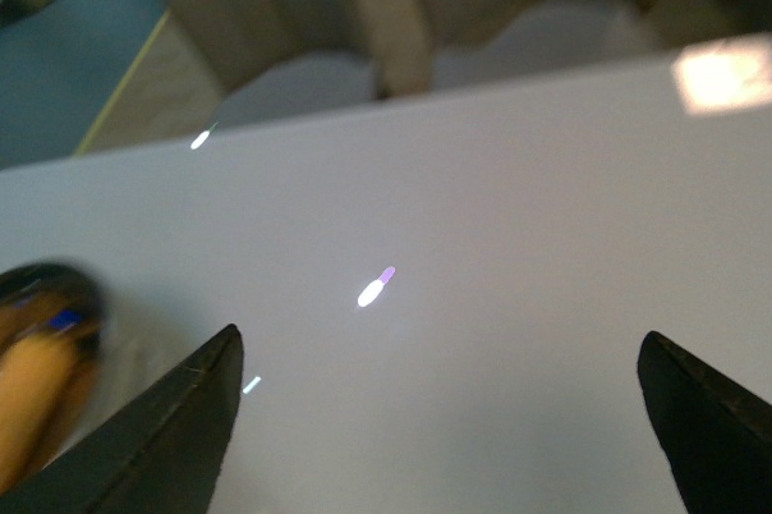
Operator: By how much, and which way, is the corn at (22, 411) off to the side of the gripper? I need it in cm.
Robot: 31.0 cm to the left
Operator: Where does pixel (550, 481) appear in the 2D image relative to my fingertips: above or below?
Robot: below
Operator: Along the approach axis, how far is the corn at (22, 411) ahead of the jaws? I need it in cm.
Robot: roughly 20.0 cm
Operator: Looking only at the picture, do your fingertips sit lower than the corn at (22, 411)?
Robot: no
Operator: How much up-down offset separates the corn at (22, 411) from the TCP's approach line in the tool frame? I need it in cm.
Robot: 25.6 cm down
